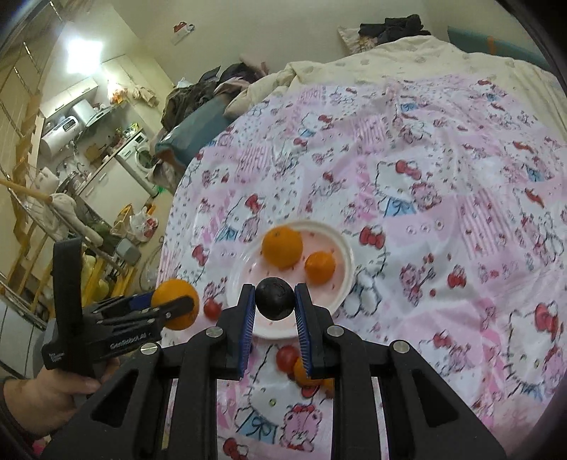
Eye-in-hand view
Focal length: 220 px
distance the surface at (265, 406) to the surface at (252, 188): 18 inches
lens-to-surface at (428, 215) distance: 10 inches
distance camera to the surface at (164, 129): 38 inches
farther item, the surface at (399, 120) vs the surface at (321, 99): The surface at (321, 99)
less depth (the surface at (265, 406) vs the surface at (252, 188)): The surface at (265, 406)
the surface at (189, 130) camera depth: 24 inches
the surface at (189, 130) to the surface at (428, 215) dist: 27 inches
